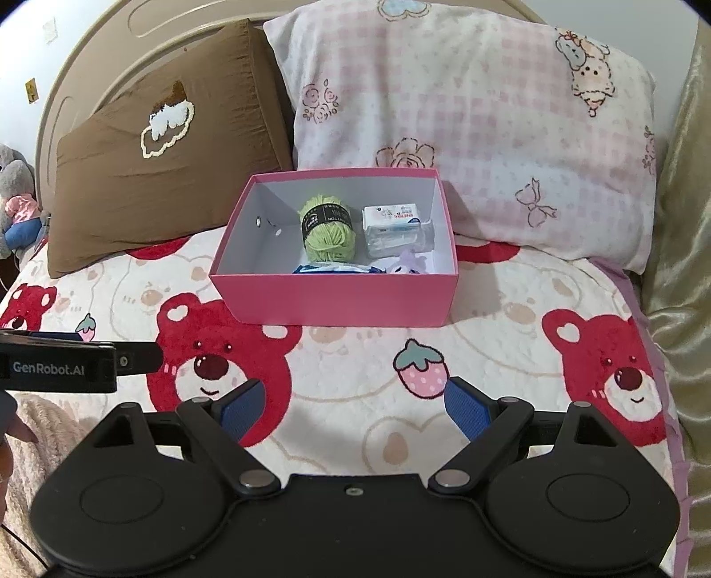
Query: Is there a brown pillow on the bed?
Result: Yes, there is a brown pillow on the bed.
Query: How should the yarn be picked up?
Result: Grip gently around its middle.
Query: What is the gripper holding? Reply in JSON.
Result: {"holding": null}
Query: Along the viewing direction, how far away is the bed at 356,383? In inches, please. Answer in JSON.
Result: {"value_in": 15.3}
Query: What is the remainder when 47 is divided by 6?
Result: It is 5.
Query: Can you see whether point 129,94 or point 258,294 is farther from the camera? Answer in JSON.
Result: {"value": "point 129,94"}
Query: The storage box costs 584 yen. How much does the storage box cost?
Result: The storage box costs 584 yen.
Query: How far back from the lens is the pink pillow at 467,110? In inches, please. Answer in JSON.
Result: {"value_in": 15.8}
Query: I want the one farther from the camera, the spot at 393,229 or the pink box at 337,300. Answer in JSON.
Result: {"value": "spot at 393,229"}
